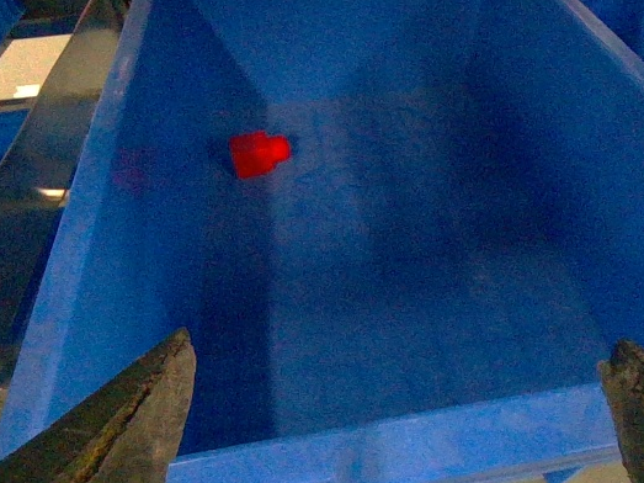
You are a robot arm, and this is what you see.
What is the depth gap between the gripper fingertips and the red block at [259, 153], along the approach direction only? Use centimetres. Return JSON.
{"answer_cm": 39.8}
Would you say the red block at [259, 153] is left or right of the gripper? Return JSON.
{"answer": "left"}
